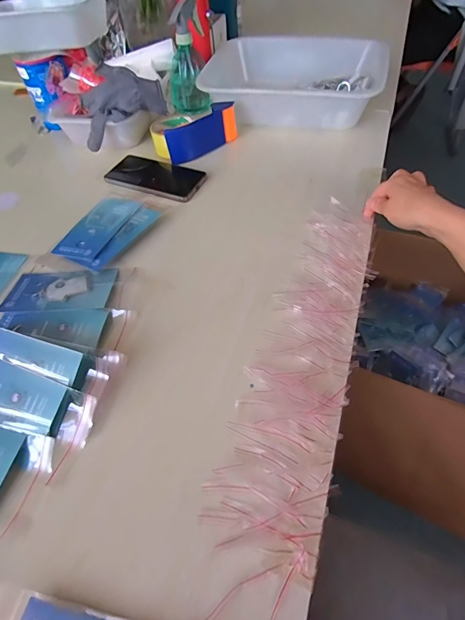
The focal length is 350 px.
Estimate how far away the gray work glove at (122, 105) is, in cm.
64.3
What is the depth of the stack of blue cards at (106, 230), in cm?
52.7
